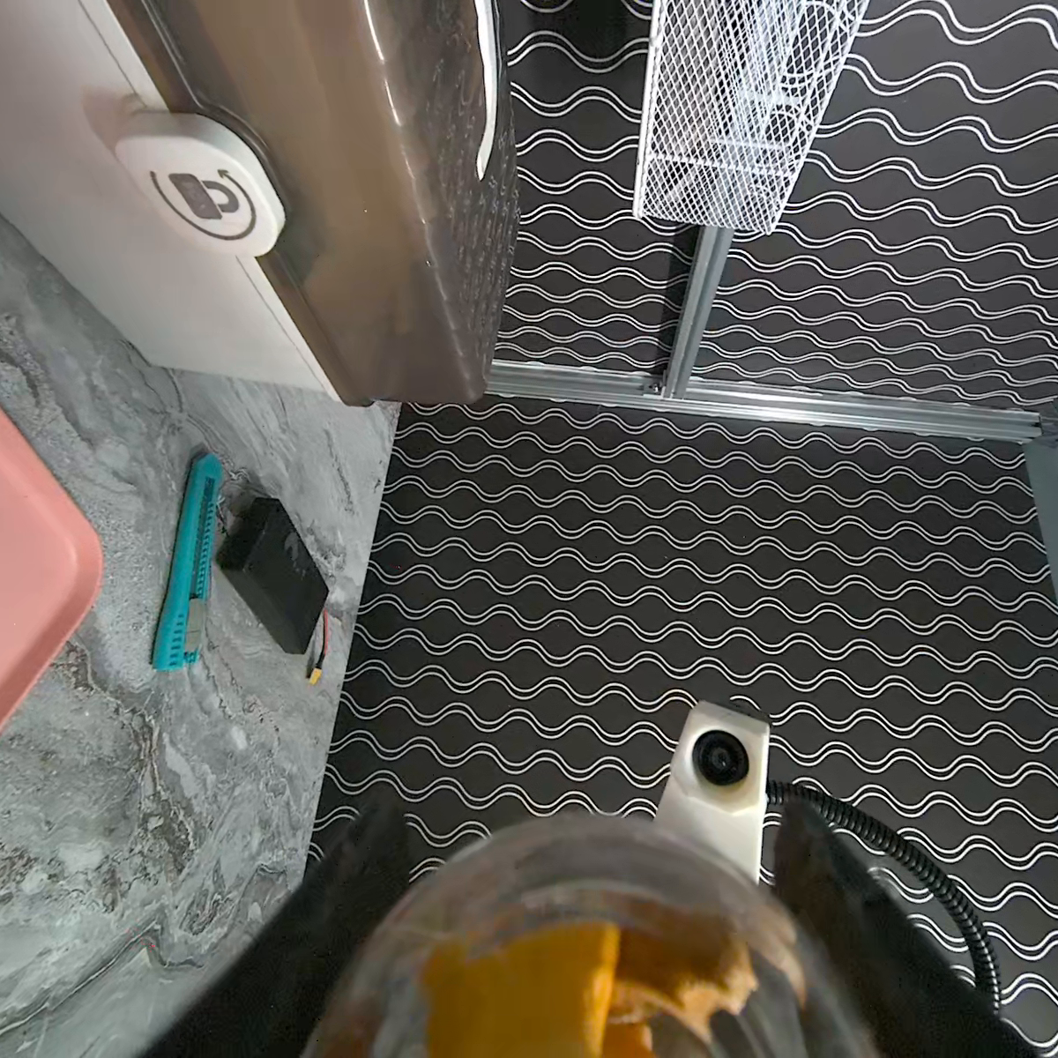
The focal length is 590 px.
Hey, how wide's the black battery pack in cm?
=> 6.9 cm
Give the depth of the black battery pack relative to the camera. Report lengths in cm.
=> 48.7 cm
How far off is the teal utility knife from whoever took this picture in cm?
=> 41.2 cm
